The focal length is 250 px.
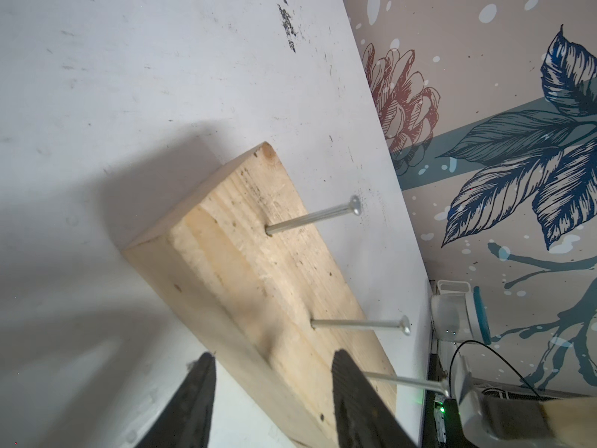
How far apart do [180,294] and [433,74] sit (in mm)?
594

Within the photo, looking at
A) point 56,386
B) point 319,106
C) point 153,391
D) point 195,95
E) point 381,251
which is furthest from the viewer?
point 381,251

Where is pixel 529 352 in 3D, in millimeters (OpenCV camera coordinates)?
(493, 258, 602)

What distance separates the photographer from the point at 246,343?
0.100 metres

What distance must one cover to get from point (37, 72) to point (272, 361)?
0.463 feet

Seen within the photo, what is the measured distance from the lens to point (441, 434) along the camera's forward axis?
36.3 cm

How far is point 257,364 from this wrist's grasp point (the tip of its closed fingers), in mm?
17

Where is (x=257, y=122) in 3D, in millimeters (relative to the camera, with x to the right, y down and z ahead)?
(-33, -75, 194)

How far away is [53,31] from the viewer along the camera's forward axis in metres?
0.092

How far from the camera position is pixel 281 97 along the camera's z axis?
0.231m

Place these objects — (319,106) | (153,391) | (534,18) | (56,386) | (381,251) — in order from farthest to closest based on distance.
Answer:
(534,18)
(381,251)
(319,106)
(153,391)
(56,386)

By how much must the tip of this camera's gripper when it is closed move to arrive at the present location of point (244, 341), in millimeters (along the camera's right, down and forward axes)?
(-12, -5, 4)

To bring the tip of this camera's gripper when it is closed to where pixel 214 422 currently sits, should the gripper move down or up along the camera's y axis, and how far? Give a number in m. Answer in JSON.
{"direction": "down", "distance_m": 0.041}

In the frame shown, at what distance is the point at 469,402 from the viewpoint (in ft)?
0.551

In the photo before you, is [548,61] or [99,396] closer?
[99,396]

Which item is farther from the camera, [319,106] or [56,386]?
[319,106]

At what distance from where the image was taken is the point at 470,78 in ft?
1.593

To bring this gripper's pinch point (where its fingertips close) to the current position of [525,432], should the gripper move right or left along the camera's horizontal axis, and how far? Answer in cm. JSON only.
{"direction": "right", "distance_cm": 13.6}

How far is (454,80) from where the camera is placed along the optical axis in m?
0.498

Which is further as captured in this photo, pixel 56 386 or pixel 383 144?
pixel 383 144

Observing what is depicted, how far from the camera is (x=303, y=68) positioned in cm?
28.4

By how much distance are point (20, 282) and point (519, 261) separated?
70.6cm

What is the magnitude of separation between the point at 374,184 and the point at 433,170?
0.235m

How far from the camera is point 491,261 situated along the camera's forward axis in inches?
22.46

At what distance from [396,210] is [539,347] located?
433mm

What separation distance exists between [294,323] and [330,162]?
0.205 meters

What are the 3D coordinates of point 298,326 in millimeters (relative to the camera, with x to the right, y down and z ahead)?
(-1, 46, 123)
